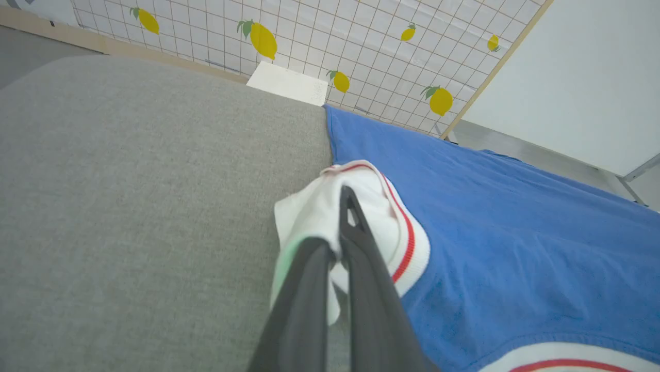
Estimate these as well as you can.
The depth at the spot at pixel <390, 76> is 78.4 cm.
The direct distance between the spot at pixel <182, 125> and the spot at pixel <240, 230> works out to 12.9 cm.
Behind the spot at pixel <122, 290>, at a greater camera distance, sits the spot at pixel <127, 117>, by 8.8 cm.
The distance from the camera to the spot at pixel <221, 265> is 16.8 cm.
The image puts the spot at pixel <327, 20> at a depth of 68.2 cm.
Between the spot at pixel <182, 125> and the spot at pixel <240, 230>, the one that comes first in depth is the spot at pixel <240, 230>.
